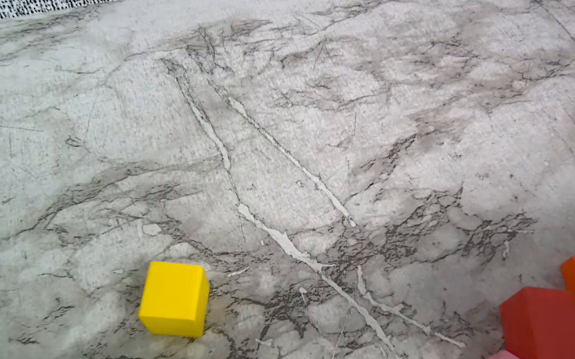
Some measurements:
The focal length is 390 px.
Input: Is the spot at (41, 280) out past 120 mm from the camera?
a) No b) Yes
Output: b
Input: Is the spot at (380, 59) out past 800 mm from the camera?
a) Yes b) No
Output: b
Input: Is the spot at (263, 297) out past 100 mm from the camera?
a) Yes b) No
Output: a
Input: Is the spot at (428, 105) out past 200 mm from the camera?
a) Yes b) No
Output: a
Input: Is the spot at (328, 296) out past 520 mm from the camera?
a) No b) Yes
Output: a
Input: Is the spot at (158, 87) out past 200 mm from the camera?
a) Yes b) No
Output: a
